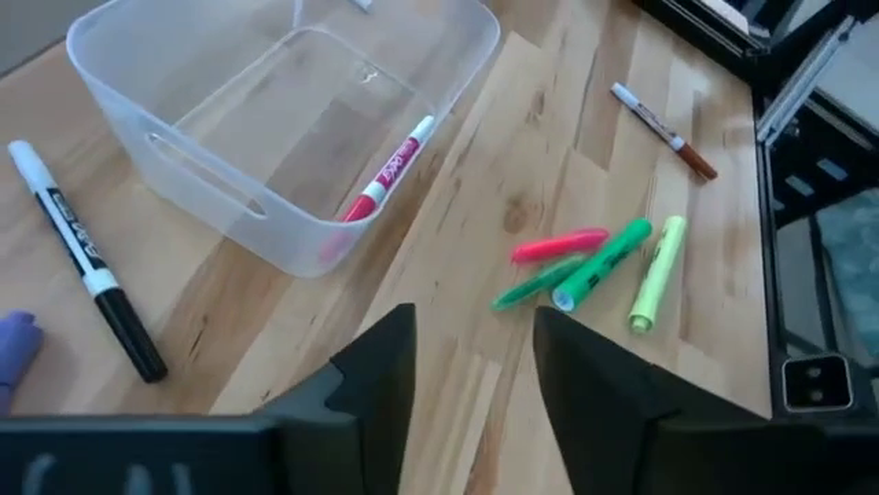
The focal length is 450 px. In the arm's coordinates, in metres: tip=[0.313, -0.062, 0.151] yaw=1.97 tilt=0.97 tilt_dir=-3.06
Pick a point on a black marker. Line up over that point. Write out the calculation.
Black marker: at (89, 261)
Going straight down, the gripper lands at: (344, 429)
Gap right in the image ≈ -0.128 m
Gap up in the image ≈ 0.062 m
Image right, in the arm's axes = (cos(yaw), sin(yaw)) = (cos(1.97), sin(1.97)) = (-0.389, 0.921)
Image up, in the arm's axes = (-sin(yaw), cos(yaw)) = (-0.921, -0.389)
Move = gap right * image right + gap up * image up = -0.128 * (-0.389, 0.921) + 0.062 * (-0.921, -0.389) = (-0.007, -0.142) m
Target = tip + move = (0.313, -0.062) + (-0.007, -0.142) = (0.306, -0.204) m
Length of the move = sqrt((-0.007)^2 + (-0.142)^2) = 0.142 m
Already lined up (within 0.02 m)? 0.142 >= 0.02, so no
